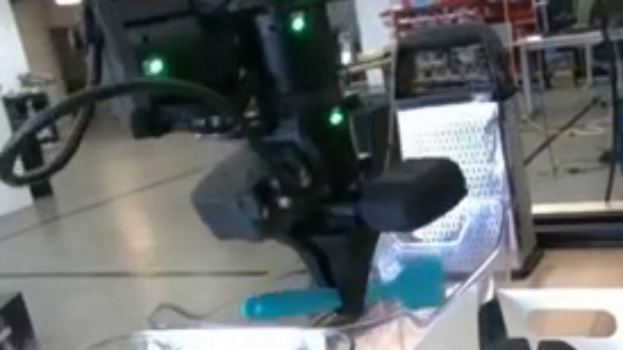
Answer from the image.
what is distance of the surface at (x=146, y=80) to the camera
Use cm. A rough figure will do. 40 centimetres
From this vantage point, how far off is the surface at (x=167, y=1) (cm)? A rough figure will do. 42 centimetres
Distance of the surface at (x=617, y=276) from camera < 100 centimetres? yes
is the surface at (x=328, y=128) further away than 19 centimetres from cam yes
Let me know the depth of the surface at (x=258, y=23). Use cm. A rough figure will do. 43 centimetres
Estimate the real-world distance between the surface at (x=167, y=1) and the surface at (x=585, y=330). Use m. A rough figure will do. 0.30 metres
